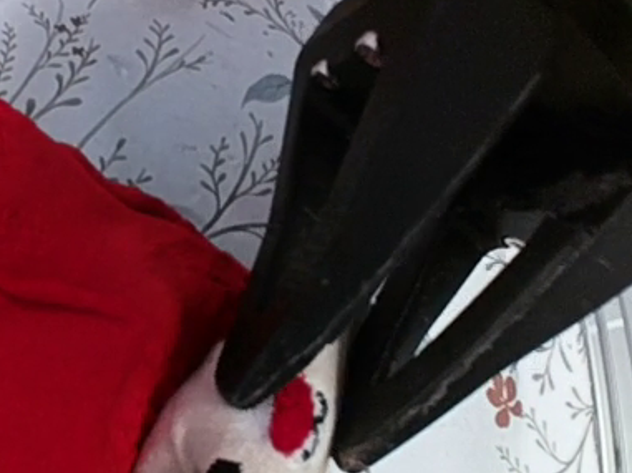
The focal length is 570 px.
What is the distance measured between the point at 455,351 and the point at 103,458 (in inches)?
2.32

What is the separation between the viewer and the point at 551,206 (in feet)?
0.276

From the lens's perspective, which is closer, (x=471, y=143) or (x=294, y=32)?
(x=471, y=143)

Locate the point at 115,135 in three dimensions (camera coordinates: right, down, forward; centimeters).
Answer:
(-5.0, -2.6, 13.4)

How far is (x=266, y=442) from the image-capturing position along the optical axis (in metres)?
0.084

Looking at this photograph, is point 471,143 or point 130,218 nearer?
point 471,143

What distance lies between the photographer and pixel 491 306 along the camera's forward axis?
0.279 ft

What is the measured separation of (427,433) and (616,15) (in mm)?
112

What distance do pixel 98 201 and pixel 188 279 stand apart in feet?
0.078

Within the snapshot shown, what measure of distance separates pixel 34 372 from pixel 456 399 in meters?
0.069

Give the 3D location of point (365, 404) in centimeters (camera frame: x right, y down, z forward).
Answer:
(0.9, 2.8, 9.3)

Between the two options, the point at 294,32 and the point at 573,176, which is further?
the point at 294,32

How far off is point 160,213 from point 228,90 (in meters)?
0.062

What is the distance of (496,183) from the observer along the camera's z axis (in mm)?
89

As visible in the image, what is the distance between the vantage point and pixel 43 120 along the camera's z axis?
0.406 feet

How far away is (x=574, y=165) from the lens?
0.084 metres

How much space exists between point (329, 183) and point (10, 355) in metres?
0.067

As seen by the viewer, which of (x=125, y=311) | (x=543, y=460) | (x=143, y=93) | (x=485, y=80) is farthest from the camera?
(x=543, y=460)

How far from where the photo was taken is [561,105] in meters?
0.080

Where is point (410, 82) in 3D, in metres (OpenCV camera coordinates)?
(0.013, -0.021, 0.074)

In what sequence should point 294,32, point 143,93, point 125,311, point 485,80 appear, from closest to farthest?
point 485,80
point 125,311
point 143,93
point 294,32

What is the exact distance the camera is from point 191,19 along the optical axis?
0.569 feet

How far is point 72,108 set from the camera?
5.13 inches
